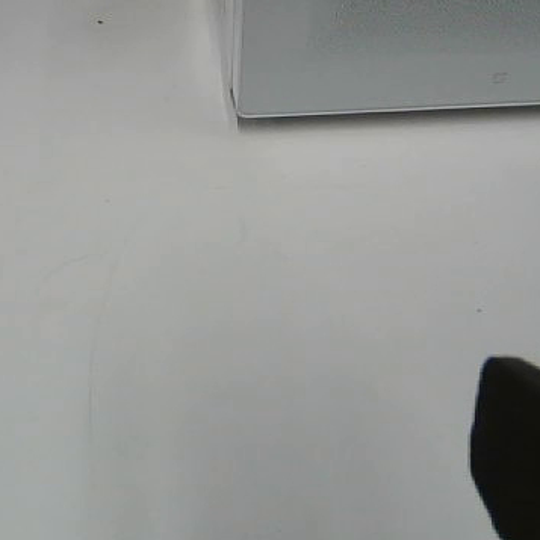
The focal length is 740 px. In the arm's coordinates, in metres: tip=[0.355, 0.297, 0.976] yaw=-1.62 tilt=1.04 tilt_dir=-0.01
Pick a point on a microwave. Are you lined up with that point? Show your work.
Microwave: at (344, 18)
Going straight down, the gripper lands: below the picture
Error right in the picture ~ 0.096 m
Error up in the picture ~ 0.357 m
Picture right, in the arm's axes = (cos(yaw), sin(yaw)) = (cos(-1.62), sin(-1.62)) = (-0.049, -0.999)
Picture up, in the arm's axes = (-sin(yaw), cos(yaw)) = (0.999, -0.049)
Move = error right * picture right + error up * picture up = 0.096 * (-0.049, -0.999) + 0.357 * (0.999, -0.049) = (0.352, -0.113) m
Goal = tip + move = (0.355, 0.297) + (0.352, -0.113) = (0.707, 0.184) m
Length of the move = sqrt(0.352**2 + (-0.113)**2) = 0.370 m
Lined up (within 0.02 m)? 0.370 >= 0.02, so no
